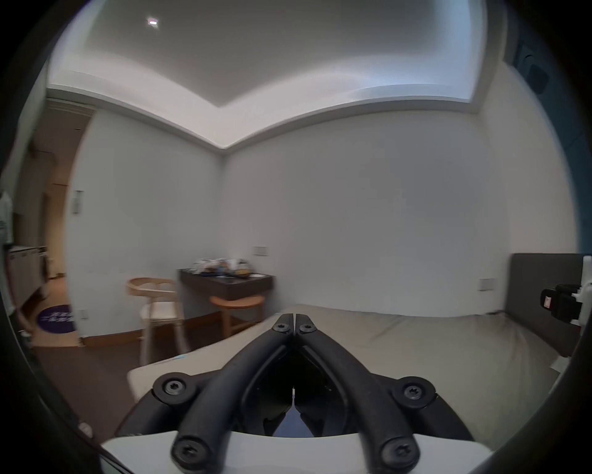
Input: What depth would a depth sensor at the camera report for the surface at <341, 176> in meters? Answer in JSON.
Output: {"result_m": 1.49}
Input: Tell me how far into the scene the surface at <233, 150> sits, measured from the camera. In meters, please. Answer in JSON.
Output: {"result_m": 2.15}
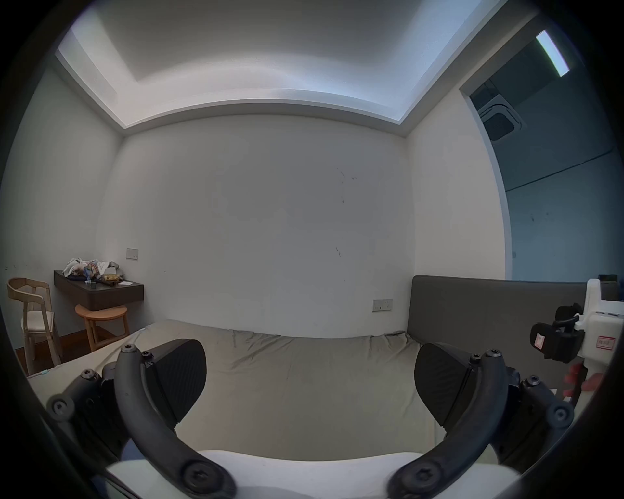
Input: What depth would a depth sensor at the camera report for the surface at <187, 241> in meters? Answer in JSON.
Output: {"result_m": 1.22}
Input: Tell me how far into the scene the surface at <241, 244> sits, measured from the camera. In meters, please. Answer in JSON.
Output: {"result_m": 1.27}
